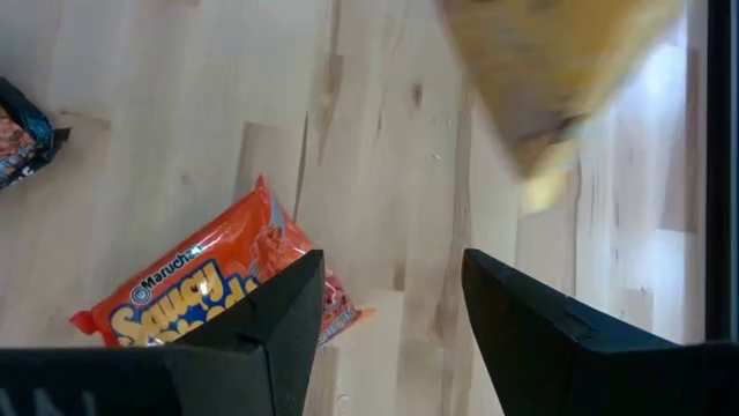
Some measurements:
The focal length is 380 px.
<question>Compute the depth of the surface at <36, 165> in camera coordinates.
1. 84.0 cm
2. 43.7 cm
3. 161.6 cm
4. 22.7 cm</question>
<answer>4</answer>
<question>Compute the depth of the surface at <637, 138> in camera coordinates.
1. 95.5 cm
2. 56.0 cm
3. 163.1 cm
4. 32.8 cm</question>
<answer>4</answer>
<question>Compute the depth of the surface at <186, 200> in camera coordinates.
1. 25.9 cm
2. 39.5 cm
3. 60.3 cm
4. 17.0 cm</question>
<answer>1</answer>
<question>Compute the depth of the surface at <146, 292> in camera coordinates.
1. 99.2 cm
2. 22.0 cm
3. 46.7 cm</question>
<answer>2</answer>
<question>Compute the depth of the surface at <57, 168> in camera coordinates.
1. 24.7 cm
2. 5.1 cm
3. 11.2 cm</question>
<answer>1</answer>
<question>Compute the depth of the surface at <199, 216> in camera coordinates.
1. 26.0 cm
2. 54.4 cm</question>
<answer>1</answer>
